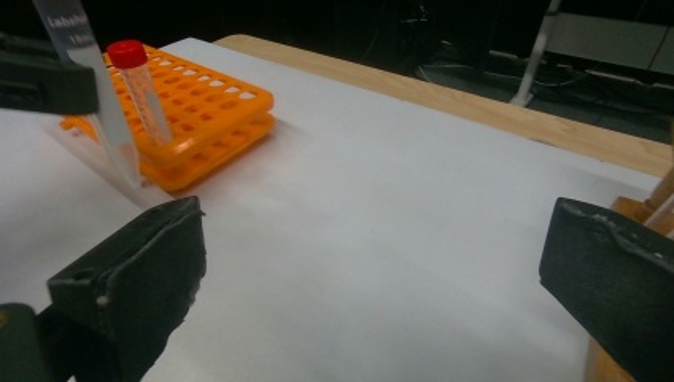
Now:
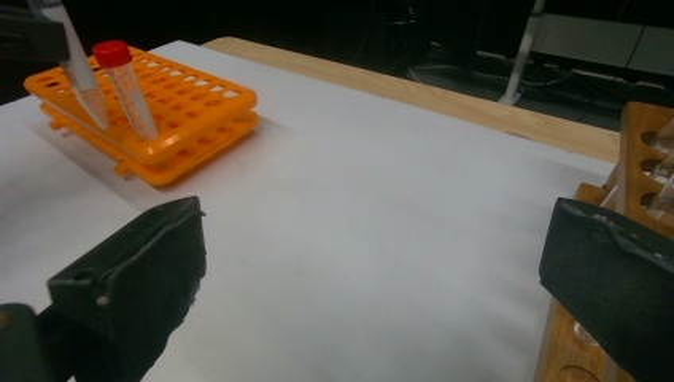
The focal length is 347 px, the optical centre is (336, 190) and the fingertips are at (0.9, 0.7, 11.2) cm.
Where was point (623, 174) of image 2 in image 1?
out of view
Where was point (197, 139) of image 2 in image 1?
[213, 142]
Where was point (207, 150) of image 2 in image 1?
[222, 154]
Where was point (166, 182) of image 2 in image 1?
[180, 187]
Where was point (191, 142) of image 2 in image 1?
[206, 146]
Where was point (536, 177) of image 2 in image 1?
[566, 188]
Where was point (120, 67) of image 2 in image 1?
[134, 69]
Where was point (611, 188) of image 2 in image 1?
[657, 205]
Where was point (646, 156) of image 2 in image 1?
out of view
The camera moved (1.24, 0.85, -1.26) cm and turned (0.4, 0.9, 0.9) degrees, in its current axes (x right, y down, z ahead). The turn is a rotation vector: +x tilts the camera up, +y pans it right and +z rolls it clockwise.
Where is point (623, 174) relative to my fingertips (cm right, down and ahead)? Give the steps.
Match in image 1: out of view, so can't triangulate
Depth ≈ 17.2 cm
Right of the camera ≈ 14.4 cm
Down from the camera ≈ -0.8 cm
From the fingertips = (right, down, depth) − fingertips = (14.4, -0.8, 17.2) − (0.9, 0.7, 11.2) = (13.5, -1.5, 6.0) cm
Between the fingers? no
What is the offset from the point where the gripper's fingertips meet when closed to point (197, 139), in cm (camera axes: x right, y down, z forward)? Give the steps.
Match in image 1: (213, 142)
Lens distortion: small
Without the rotation = (213, 142) rotated by (-0.4, -0.9, -0.9) degrees = (206, 146)
Disparity in x = 206 − 197 = 9 px, too small to triangulate
Depth ≈ 29.6 cm
Right of the camera = (x − centre x) × depth / focal length = (197 − 336) × 29.6 / 347 = -11.9 cm
Down from the camera = (y − centre y) × depth / focal length = (139 − 190) × 29.6 / 347 = -4.4 cm
From the fingertips = (right, down, depth) − fingertips = (-11.9, -4.4, 29.6) − (0.9, 0.7, 11.2) = (-12.8, -5.1, 18.4) cm
Between the fingers? no
